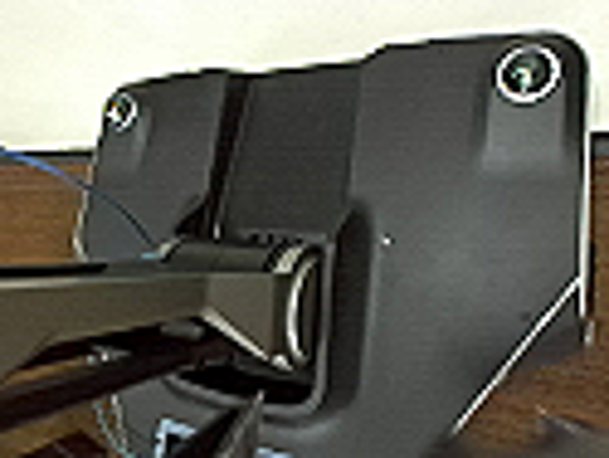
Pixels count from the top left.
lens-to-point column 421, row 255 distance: 43.0cm
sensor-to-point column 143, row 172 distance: 62.7cm
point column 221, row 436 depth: 11.5cm
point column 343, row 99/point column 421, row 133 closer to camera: point column 421, row 133
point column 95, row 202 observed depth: 65.2cm
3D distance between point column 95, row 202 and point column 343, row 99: 38.5cm
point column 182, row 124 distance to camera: 61.1cm
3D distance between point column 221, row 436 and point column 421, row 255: 34.5cm
